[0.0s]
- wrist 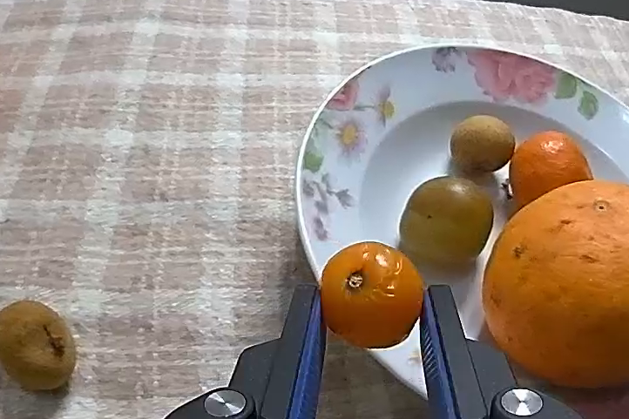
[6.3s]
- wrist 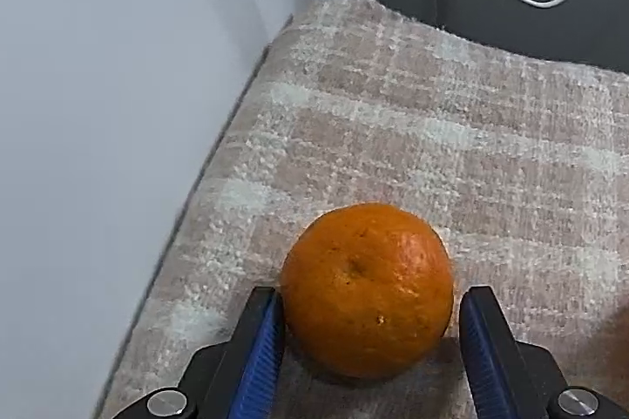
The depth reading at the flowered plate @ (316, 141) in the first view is 189 millimetres.
